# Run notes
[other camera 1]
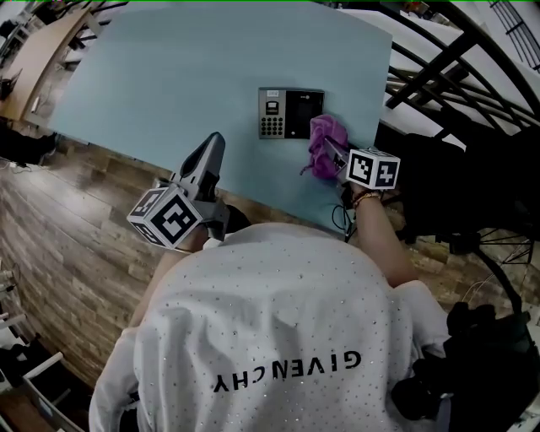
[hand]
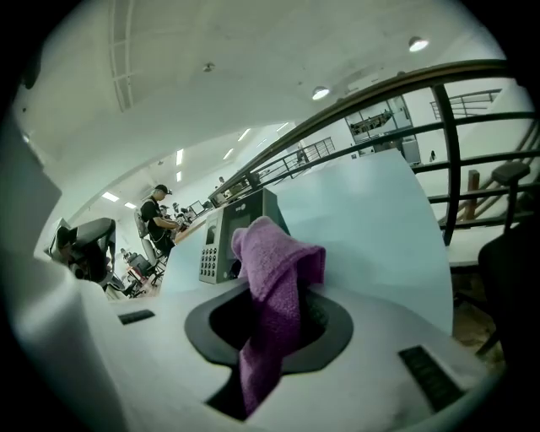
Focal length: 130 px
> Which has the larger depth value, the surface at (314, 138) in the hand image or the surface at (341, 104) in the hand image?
The surface at (314, 138) in the hand image.
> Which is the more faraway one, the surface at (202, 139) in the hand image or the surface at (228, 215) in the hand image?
The surface at (202, 139) in the hand image.
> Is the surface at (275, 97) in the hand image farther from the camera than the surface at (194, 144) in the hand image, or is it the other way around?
The surface at (275, 97) in the hand image.
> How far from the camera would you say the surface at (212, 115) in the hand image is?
224 cm.
